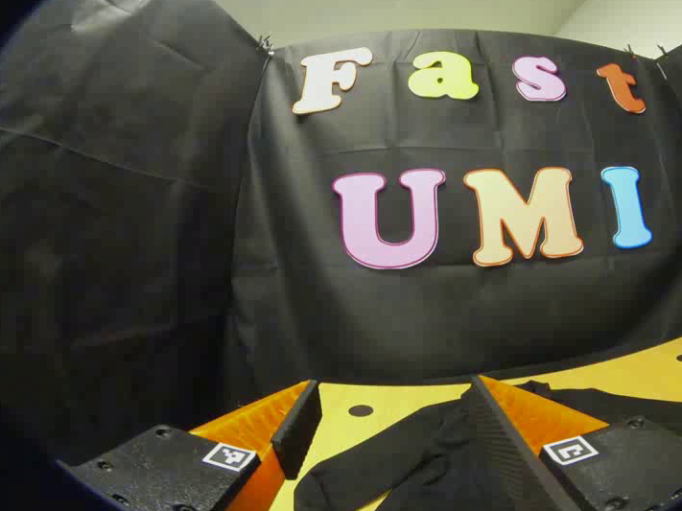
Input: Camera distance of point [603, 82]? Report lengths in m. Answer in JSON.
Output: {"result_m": 0.588}
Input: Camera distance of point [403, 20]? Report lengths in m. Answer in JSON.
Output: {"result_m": 0.832}
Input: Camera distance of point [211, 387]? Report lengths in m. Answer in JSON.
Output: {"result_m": 0.670}
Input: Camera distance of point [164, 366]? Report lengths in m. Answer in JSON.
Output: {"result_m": 0.539}
